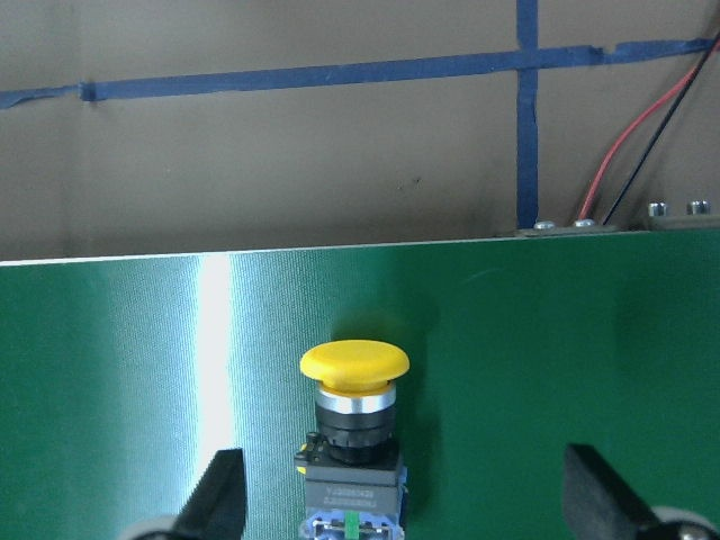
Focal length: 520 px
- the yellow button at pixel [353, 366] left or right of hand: Left.
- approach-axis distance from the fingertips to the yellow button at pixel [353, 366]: 27mm.
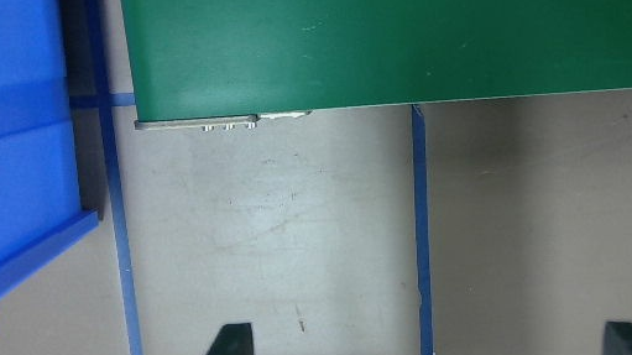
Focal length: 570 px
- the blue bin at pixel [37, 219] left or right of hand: Left.
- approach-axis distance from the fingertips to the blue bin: 221mm.
